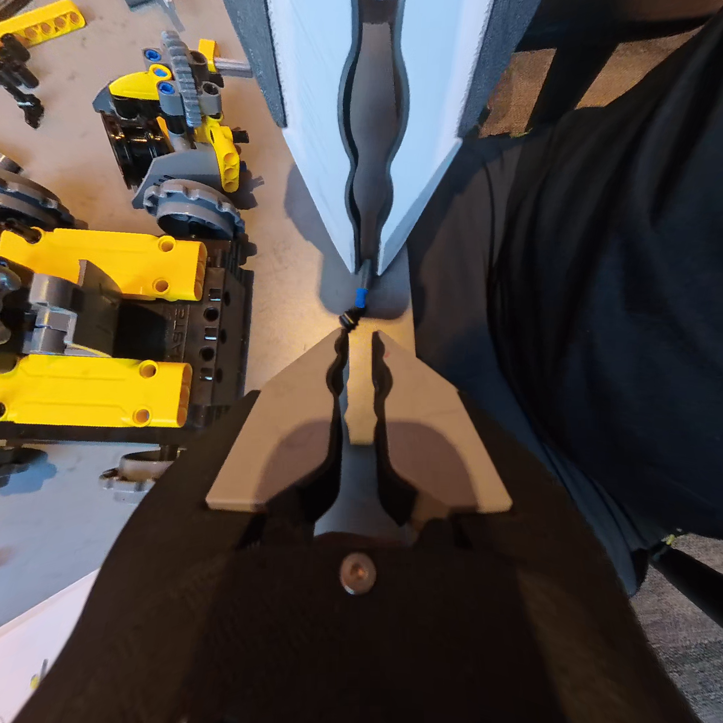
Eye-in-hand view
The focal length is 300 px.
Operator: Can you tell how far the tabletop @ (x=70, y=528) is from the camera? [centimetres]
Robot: 13.6 centimetres.
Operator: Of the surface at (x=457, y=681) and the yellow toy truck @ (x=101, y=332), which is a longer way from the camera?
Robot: The yellow toy truck @ (x=101, y=332).
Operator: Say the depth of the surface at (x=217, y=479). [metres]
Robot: 0.069 metres.
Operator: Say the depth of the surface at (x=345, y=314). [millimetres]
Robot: 151 millimetres.
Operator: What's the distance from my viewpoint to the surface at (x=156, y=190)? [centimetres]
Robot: 12.0 centimetres.
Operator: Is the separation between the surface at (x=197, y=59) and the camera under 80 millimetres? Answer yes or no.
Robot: No.
